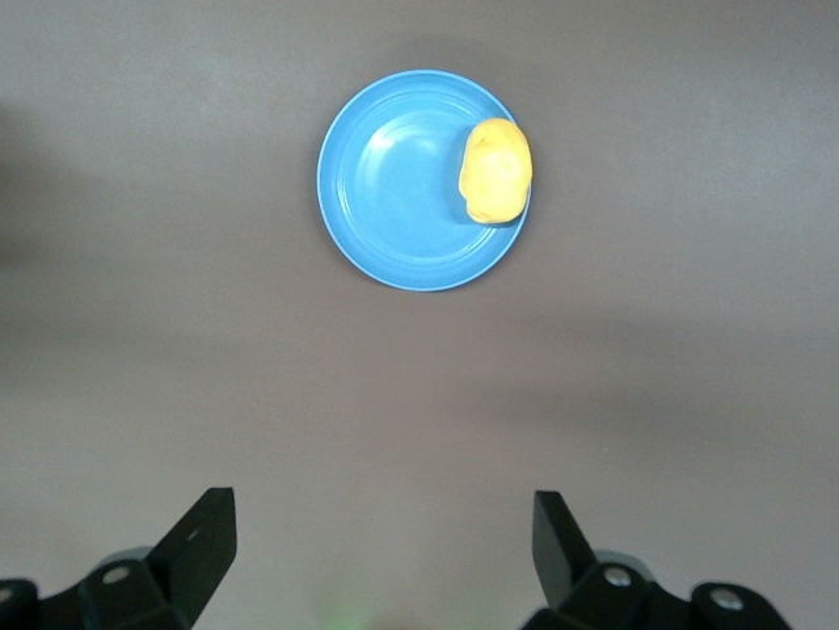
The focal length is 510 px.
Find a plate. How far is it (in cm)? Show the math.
Pixel: (397, 219)
Endpoints: (396, 73), (444, 289)
Size in the image = √((444 - 396)² + (289 - 73)²) = 221 px
Real size ≈ 20.1 cm
Distance = focal length × real size / size in the image = 510 × 20.1 / 221 = 46.4 cm
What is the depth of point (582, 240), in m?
0.505
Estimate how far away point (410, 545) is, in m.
0.596
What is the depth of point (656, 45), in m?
0.460
